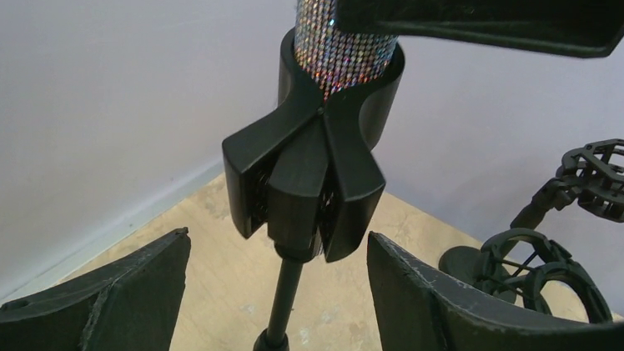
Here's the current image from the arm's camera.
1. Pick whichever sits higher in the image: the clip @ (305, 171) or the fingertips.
The clip @ (305, 171)
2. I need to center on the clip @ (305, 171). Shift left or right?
Right
